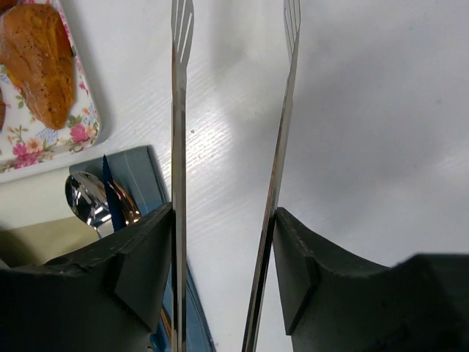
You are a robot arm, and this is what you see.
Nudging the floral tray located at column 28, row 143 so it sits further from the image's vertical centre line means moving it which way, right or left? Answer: left
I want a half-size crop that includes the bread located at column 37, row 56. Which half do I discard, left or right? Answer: right
